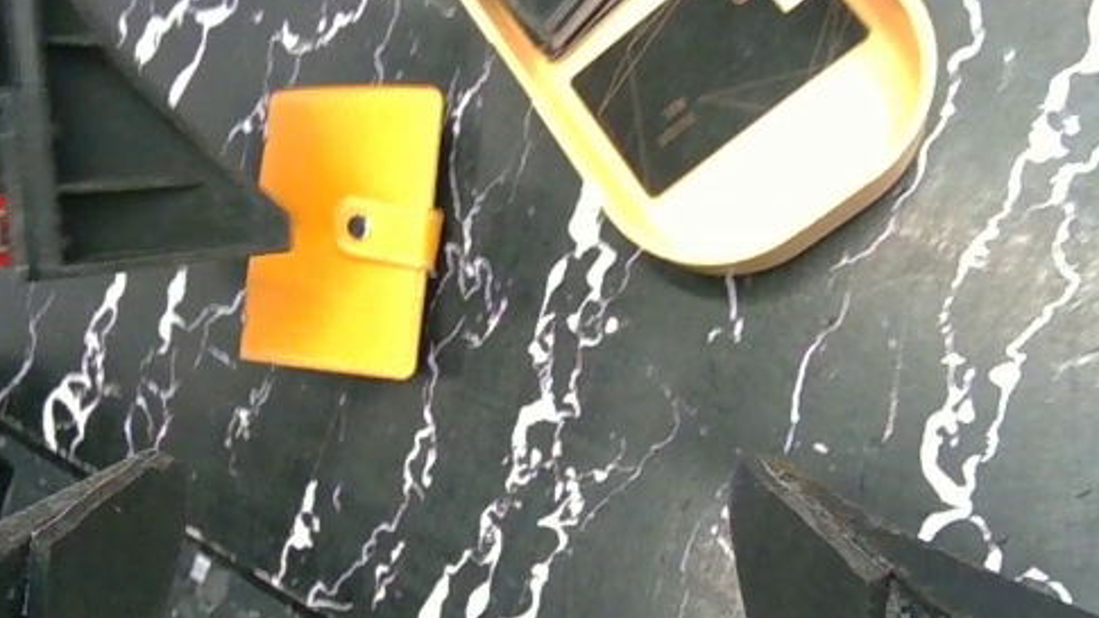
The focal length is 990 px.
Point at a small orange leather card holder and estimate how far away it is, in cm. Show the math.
Pixel: (350, 159)
Edges: (329, 369), (365, 86)
Size in the image = sqrt((365 - 329)^2 + (369 - 86)^2) = 285 px
Actual size ≈ 10.4 cm
Depth = focal length * actual size / size in the image = 990 * 10.4 / 285 = 36.1 cm
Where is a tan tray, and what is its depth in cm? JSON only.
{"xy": [816, 159], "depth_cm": 30.7}
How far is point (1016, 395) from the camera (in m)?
0.289
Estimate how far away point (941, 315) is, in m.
0.298
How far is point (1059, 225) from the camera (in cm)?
28.6
